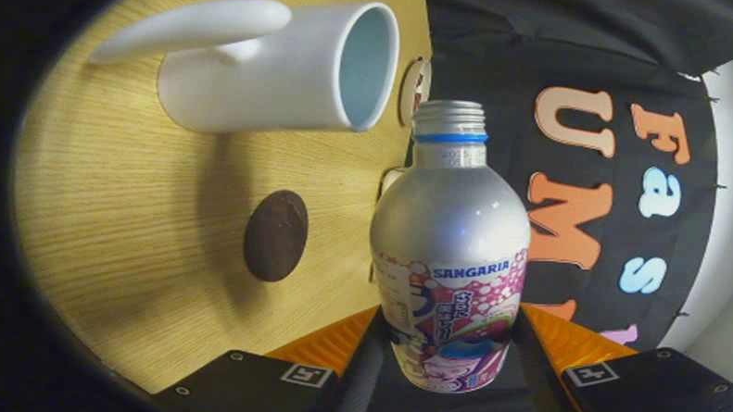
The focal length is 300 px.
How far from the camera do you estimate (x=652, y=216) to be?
1.973ft

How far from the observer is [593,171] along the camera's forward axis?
0.660 meters

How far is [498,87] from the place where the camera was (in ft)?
2.323

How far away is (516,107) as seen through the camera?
703 mm

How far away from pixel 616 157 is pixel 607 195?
138 mm

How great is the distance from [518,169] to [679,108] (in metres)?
0.694

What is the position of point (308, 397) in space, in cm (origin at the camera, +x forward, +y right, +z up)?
(6.8, -2.2, -6.3)

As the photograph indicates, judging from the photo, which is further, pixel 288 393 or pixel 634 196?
pixel 634 196

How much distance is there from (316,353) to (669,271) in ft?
3.761

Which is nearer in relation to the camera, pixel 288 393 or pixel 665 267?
pixel 288 393

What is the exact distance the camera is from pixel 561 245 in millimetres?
705

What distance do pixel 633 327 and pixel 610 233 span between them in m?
0.461

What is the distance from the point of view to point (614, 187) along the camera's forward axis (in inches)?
25.14

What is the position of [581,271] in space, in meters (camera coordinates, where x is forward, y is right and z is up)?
(0.691, 0.615, -0.236)

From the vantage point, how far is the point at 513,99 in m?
0.701

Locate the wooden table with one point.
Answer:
(119,228)

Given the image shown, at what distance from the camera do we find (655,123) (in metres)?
0.564
